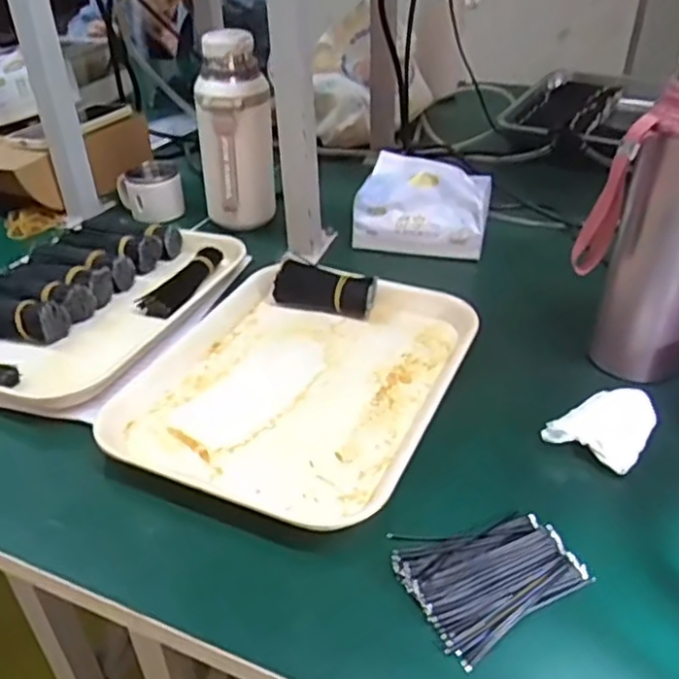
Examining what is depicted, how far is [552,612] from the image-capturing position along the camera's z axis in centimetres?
38.8

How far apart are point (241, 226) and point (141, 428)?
35.5cm

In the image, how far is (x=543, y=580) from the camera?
400 millimetres

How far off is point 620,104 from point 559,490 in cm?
92.8

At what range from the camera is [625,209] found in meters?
0.52

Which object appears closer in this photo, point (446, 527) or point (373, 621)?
point (373, 621)

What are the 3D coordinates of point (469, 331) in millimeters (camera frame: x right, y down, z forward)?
(115, -7, 599)

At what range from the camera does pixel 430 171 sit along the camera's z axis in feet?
2.38

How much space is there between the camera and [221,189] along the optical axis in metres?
0.76

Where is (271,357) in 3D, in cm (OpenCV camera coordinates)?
(-6.0, 1.6, 59.2)

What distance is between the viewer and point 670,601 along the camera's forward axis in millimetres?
397

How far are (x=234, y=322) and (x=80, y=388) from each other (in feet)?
0.52

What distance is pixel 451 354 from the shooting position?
0.59 metres

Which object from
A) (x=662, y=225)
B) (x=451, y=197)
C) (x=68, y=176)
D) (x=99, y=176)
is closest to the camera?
(x=662, y=225)

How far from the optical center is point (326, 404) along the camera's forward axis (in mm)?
536

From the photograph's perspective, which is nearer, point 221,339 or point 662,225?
point 662,225

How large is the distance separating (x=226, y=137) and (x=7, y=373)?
13.53 inches

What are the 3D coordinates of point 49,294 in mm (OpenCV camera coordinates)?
(-270, -41, 619)

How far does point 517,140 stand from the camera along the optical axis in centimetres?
94.1

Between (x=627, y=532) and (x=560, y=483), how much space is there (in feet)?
0.17

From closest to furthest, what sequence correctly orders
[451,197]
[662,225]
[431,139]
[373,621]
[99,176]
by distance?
[373,621]
[662,225]
[451,197]
[99,176]
[431,139]

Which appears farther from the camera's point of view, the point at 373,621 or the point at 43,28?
the point at 43,28

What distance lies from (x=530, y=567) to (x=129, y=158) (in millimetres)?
786
